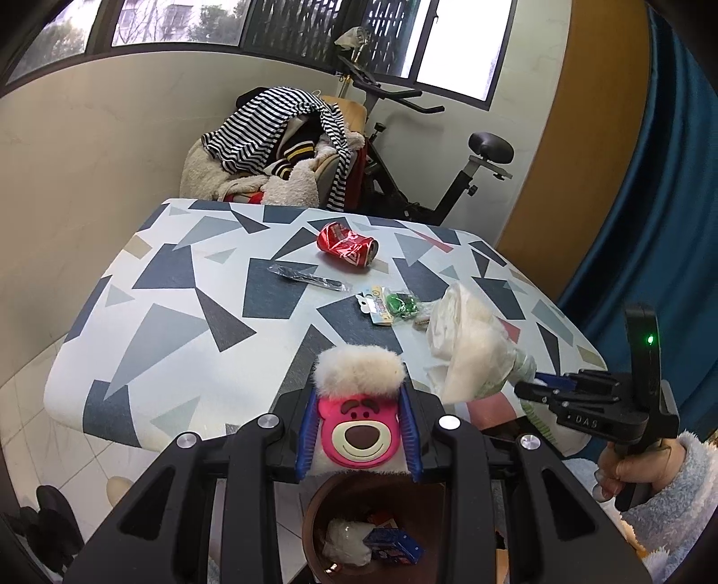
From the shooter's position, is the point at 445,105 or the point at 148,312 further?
the point at 445,105

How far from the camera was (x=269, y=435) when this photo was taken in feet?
0.23

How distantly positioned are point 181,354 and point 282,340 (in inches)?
4.99

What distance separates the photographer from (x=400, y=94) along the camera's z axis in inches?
32.46

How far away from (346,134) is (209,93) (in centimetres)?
61.3

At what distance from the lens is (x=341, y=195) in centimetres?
88.9

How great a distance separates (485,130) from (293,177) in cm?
102.1

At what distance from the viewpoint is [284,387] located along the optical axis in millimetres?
276

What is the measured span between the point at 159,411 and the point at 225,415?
7.4cm

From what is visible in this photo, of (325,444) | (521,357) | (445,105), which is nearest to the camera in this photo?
(325,444)

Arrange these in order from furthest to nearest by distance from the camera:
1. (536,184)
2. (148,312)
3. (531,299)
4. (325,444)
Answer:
(536,184) → (531,299) → (148,312) → (325,444)

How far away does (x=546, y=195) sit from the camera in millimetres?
652

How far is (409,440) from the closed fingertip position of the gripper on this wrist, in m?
0.06

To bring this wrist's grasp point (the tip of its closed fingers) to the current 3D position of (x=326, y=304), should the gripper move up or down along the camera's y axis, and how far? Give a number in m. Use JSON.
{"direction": "up", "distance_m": 0.027}

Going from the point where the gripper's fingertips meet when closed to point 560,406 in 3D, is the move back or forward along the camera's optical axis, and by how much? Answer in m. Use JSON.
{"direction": "forward", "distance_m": 0.037}

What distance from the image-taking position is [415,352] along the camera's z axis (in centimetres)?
35.9

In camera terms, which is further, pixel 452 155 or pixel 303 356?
pixel 452 155

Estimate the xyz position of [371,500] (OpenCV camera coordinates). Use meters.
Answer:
(0.031, 0.438, 0.484)

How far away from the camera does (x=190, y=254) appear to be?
0.41 meters

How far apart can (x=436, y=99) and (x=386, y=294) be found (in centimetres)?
131.4

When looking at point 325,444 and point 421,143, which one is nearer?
point 325,444

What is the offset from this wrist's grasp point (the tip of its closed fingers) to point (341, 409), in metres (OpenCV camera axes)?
(-0.005, 0.005, -0.038)

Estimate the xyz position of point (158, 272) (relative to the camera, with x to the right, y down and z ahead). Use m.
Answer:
(-0.318, -0.042, 0.358)

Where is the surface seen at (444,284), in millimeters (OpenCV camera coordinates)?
(170, -28, 519)

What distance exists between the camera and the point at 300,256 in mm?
483

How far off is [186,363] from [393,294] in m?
0.30

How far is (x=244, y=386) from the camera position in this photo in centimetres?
26.5
